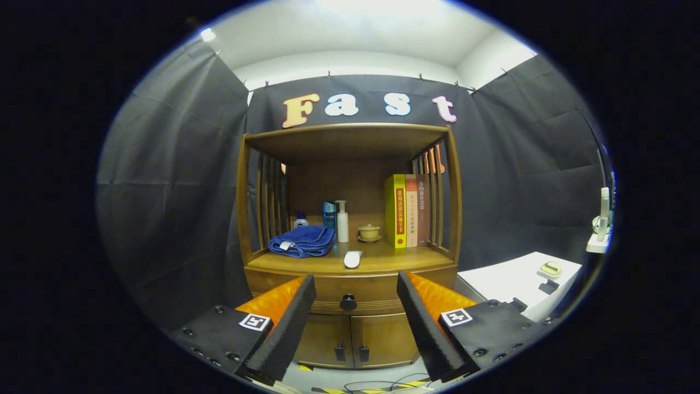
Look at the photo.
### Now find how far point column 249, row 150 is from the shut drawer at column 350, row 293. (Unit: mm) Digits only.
560

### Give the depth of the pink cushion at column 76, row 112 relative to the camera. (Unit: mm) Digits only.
Pink cushion not found

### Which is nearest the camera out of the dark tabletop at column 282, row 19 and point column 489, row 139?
Not visible

